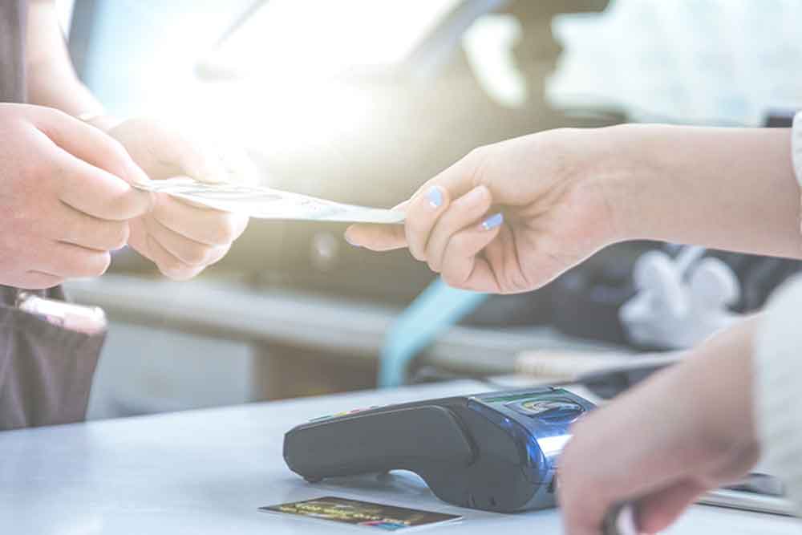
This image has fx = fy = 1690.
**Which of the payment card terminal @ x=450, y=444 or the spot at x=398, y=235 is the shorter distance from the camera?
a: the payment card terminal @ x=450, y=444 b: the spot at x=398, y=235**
a

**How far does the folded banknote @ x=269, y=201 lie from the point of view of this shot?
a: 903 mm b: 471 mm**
a

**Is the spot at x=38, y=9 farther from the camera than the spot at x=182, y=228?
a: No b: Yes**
b

